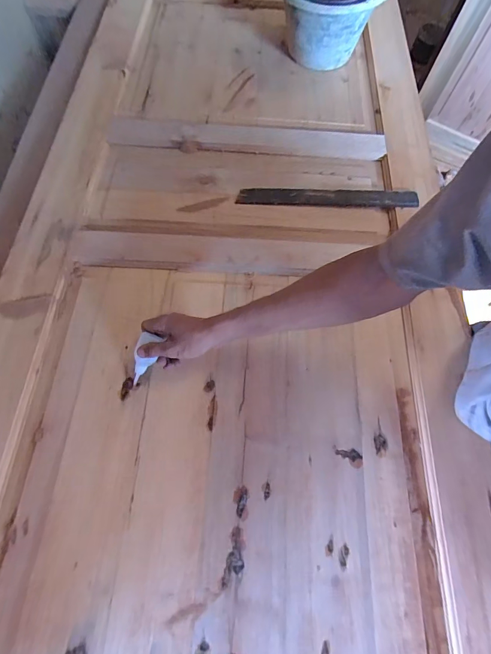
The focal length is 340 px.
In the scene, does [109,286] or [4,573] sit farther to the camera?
[109,286]

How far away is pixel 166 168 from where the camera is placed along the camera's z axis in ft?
2.349

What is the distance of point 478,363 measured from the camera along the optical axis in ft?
1.612

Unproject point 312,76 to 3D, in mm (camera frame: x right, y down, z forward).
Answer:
(170, -631, 830)

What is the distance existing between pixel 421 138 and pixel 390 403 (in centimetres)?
62.4

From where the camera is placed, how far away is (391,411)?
53.2 cm

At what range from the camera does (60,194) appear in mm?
678

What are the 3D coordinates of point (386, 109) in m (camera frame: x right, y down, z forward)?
(0.341, -0.525, 0.789)

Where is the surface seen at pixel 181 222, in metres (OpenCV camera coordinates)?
(-0.123, -0.207, 0.670)

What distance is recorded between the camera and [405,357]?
21.84 inches

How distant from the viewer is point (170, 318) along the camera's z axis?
0.515 metres

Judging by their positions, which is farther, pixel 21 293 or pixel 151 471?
pixel 21 293

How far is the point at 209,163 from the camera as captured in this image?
728 mm

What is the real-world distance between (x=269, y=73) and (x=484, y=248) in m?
0.834

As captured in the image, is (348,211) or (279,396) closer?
(279,396)

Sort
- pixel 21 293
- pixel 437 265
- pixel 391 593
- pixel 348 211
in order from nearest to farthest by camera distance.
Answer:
pixel 437 265, pixel 391 593, pixel 21 293, pixel 348 211

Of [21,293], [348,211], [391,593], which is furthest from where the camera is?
[348,211]

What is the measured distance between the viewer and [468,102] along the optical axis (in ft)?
5.280

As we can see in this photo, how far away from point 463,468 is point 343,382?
20.5 centimetres

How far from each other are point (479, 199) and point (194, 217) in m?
0.518

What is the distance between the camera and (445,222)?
28.7 cm

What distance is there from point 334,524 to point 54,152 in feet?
2.821

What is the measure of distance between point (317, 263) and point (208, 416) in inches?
12.92
